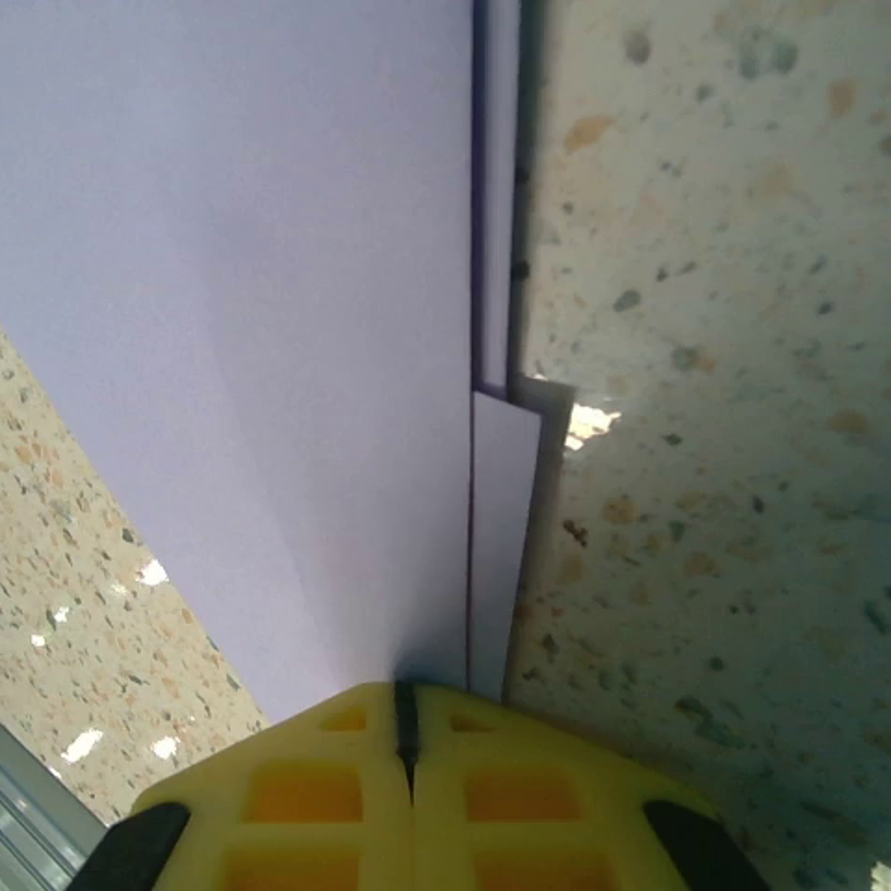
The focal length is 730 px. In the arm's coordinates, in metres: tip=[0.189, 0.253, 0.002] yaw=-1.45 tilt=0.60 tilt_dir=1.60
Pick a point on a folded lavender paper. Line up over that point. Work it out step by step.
Folded lavender paper: pixel (218, 279)
Going straight down, the gripper lands at: (418, 721)
Error right in the image ≈ -0.027 m
Error up in the image ≈ 0.055 m
Image right, in the arm's axes = (cos(yaw), sin(yaw)) = (cos(-1.45), sin(-1.45)) = (0.121, -0.993)
Image up, in the arm's axes = (-sin(yaw), cos(yaw)) = (0.993, 0.121)
Move = error right × image right + error up × image up = -0.027 × (0.121, -0.993) + 0.055 × (0.993, 0.121) = (0.051, 0.033) m
Goal = tip + move = (0.189, 0.253) + (0.051, 0.033) = (0.240, 0.286) m
Length of the move = √(0.051² + 0.033²) = 0.061 m
Lined up before the move (within 0.02 m)? 0.061 ≥ 0.02, so no
